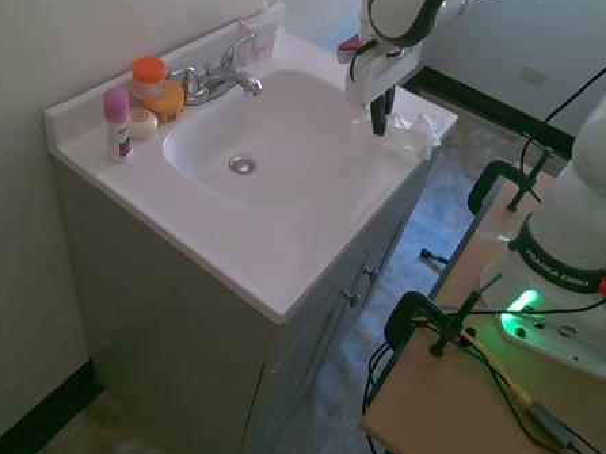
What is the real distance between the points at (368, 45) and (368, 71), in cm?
4.3
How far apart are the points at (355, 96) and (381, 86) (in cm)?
6.4
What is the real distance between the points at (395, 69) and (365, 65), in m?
0.103
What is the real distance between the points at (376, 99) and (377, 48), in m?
0.105
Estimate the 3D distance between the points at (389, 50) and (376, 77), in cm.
4.7
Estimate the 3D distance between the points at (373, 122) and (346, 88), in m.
0.134
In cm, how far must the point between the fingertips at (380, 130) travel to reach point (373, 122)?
2.6
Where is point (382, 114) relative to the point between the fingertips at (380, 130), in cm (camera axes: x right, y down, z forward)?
-0.4, -2.6, -3.9
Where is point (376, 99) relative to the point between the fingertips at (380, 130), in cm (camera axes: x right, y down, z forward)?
-2.0, -5.0, -5.7
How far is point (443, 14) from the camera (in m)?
0.710
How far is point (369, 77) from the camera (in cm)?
84.2
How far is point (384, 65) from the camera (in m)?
0.873
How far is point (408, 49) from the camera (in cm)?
92.5
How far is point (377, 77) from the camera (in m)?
0.863
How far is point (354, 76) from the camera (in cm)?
83.3
